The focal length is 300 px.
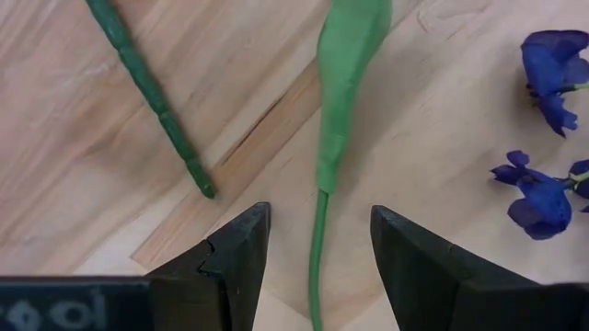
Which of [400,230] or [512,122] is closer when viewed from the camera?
[400,230]

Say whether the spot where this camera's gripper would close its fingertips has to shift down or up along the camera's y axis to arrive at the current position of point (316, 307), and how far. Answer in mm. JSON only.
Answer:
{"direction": "down", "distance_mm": 39}

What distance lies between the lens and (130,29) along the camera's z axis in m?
0.09

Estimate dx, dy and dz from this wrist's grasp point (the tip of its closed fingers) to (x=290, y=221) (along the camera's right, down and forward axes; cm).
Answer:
(-1.2, 0.1, 0.2)

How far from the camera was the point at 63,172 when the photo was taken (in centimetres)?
9.9

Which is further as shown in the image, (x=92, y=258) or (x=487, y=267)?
(x=92, y=258)

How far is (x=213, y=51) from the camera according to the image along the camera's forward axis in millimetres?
91

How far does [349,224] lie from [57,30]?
0.11m

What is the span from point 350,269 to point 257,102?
75 millimetres

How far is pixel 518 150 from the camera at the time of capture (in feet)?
0.35

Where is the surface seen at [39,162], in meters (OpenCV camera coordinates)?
(-0.085, -0.002, 0.097)

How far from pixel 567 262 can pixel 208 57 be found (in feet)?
0.55

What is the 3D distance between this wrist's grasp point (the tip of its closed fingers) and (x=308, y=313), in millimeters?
47

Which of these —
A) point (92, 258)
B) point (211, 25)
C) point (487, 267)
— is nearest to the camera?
point (487, 267)

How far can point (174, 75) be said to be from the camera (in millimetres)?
92

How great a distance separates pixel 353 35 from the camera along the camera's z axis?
0.289 ft

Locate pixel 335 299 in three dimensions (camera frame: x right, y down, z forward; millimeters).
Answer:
(16, 55, 125)

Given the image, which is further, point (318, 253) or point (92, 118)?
point (318, 253)

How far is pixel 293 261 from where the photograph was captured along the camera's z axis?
11.7 centimetres

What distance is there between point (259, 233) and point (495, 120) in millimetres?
91

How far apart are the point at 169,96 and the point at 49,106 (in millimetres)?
37

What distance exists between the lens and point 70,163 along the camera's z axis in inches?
3.86

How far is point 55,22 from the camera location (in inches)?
3.33

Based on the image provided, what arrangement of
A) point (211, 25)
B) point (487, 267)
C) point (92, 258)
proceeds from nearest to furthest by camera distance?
point (487, 267), point (211, 25), point (92, 258)

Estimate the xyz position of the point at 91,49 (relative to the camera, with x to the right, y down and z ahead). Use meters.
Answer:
(-0.061, -0.035, 0.088)

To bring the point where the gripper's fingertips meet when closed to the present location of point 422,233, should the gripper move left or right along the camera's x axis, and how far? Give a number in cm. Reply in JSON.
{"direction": "right", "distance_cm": 2.4}

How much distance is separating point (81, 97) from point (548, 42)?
0.14 metres
